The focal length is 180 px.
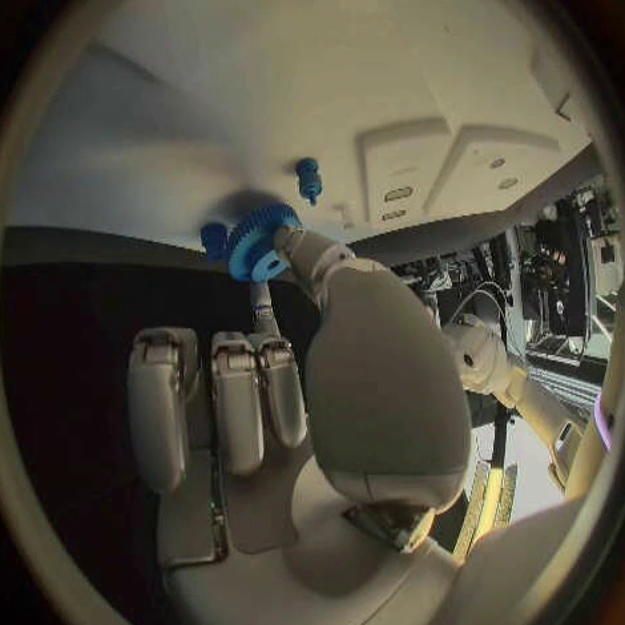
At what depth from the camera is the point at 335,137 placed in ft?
0.246

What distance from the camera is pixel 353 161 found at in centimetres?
9.3

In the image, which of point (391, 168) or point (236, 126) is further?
point (391, 168)

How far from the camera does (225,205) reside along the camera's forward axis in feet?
0.350

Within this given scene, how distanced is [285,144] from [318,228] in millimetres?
110

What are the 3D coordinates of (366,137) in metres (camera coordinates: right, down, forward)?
(0.028, -0.073, 0.075)

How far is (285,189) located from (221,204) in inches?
1.75

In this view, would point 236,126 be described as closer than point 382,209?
Yes

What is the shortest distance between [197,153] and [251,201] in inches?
2.07

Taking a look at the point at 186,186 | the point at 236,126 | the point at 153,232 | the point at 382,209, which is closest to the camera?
the point at 236,126

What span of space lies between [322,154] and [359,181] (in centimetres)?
4.0

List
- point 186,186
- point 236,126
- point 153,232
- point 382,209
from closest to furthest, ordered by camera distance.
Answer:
1. point 236,126
2. point 186,186
3. point 153,232
4. point 382,209

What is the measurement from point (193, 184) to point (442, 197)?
0.199 meters

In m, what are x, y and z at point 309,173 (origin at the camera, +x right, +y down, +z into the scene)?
(-0.002, -0.062, 0.089)

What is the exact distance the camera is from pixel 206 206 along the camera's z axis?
0.330ft

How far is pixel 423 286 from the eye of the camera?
1267mm

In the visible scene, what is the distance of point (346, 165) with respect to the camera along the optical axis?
97 millimetres

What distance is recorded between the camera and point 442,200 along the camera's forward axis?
136 mm

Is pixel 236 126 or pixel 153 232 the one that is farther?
pixel 153 232

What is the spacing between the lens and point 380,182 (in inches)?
4.25

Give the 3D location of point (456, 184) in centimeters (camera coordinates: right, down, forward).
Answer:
(12.1, -8.6, 10.7)

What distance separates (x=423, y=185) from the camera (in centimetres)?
11.4

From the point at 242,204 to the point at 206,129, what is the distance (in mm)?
60
